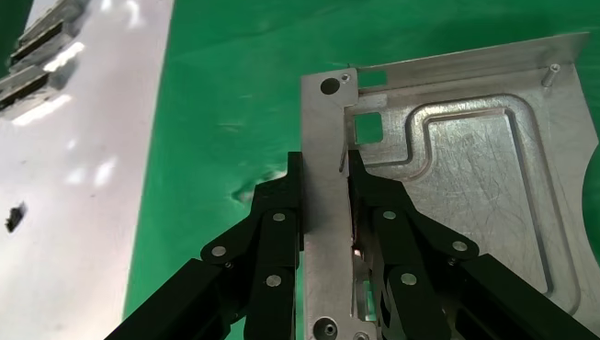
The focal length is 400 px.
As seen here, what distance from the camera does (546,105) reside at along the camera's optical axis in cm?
17.4

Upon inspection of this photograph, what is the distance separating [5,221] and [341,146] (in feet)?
1.916

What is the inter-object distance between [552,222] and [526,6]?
110 millimetres

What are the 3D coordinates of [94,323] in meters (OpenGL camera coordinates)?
(-0.220, -0.163, -0.428)

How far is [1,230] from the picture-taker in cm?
55.0

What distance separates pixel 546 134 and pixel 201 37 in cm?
23.1

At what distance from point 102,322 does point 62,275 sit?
93mm

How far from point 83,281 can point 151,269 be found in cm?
26.6

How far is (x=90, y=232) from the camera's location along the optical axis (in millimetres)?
469

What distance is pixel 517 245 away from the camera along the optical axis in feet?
0.531

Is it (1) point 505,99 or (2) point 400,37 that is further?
(2) point 400,37

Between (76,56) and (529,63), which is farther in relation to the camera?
(76,56)

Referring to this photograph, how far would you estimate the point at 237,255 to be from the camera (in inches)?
4.27

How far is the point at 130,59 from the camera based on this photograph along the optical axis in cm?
52.9

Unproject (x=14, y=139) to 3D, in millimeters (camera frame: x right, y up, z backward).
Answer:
(-437, 47, -601)

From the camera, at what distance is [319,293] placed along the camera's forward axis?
0.139 meters

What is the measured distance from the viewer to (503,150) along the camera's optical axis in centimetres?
17.5

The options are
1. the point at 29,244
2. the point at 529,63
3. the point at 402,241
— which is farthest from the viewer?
the point at 29,244

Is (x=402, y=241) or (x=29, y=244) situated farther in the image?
(x=29, y=244)

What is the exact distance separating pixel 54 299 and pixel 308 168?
44.6 centimetres

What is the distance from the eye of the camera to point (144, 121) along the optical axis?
0.481 meters

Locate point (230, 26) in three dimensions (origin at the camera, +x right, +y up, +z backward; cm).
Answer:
(-5.0, 10.3, -28.3)

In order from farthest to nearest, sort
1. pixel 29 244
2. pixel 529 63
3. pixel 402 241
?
pixel 29 244 > pixel 529 63 > pixel 402 241
